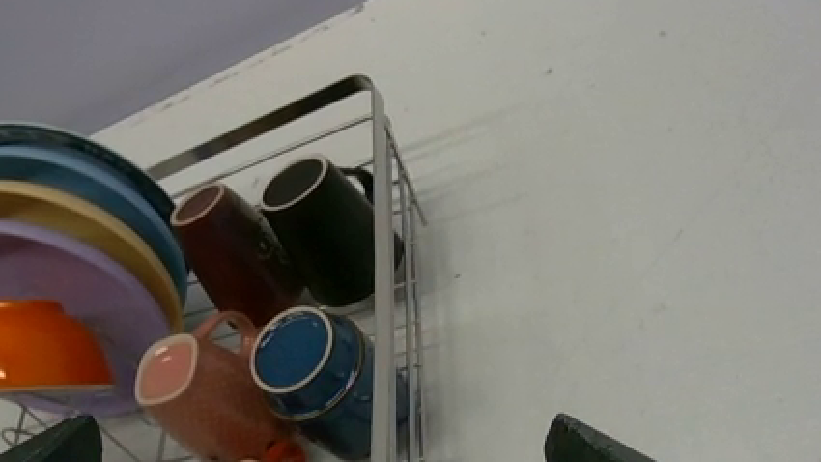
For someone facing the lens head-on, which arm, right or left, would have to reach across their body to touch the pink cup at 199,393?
left
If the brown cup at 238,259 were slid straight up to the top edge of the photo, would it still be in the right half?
no
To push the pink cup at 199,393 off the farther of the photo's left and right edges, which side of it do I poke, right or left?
left
